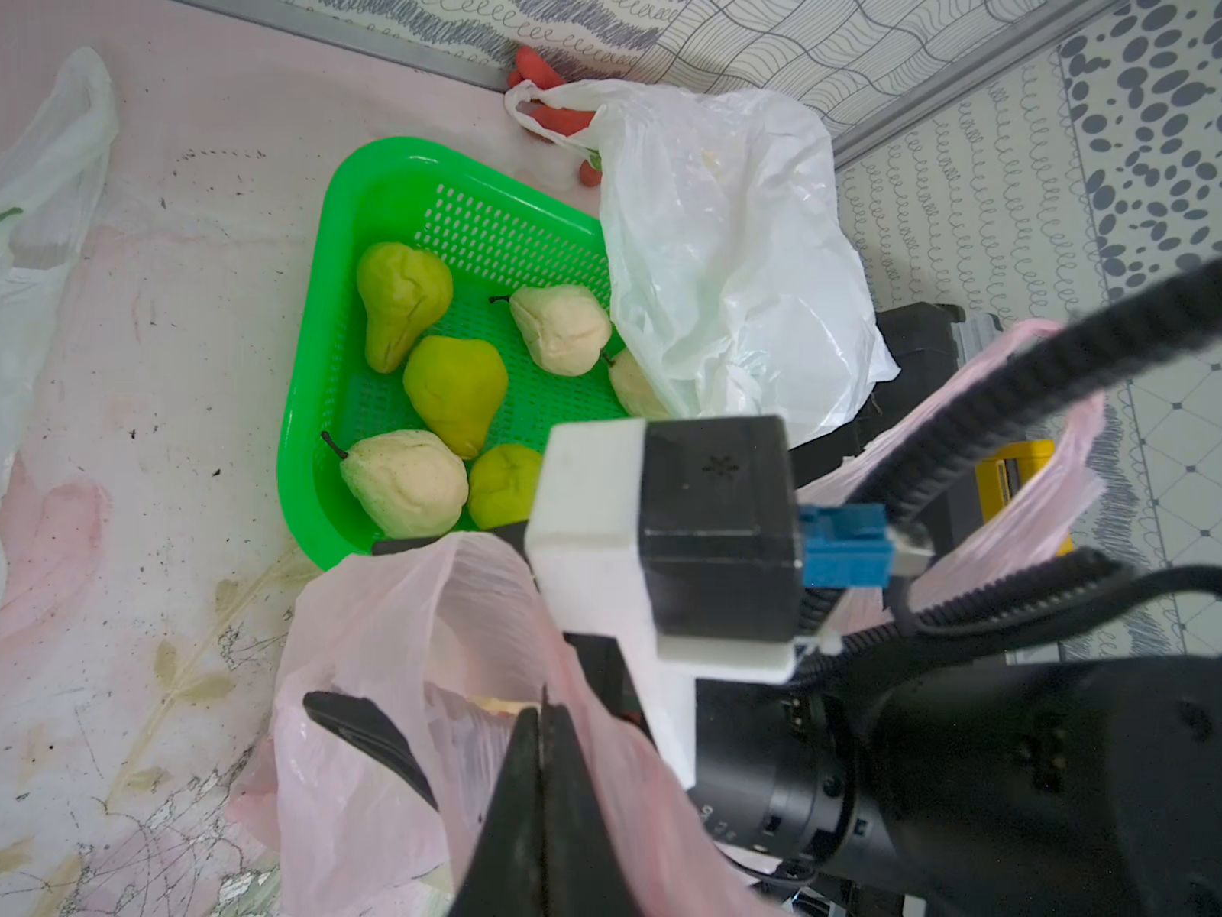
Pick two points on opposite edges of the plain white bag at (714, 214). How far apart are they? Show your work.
Real span ≈ 30.4 cm
Opposite edges: (649, 85), (824, 433)
Span in pixels = sqrt((824 - 649)^2 + (433 - 85)^2) = 390 px
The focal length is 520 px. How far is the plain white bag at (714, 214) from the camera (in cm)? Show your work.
Depth = focal length * real span / span in pixels = 520 * 30.4 / 390 = 40.5 cm
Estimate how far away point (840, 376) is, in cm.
41.9
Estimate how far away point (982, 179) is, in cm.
62.1
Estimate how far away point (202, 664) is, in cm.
31.7
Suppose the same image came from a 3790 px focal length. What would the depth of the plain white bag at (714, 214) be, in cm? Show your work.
Depth = focal length * real span / span in pixels = 3790 * 30.4 / 390 = 295.4 cm
